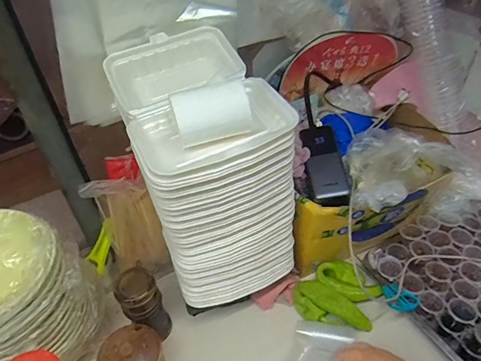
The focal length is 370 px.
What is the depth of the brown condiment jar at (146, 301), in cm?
58.0
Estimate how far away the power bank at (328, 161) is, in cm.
57.6
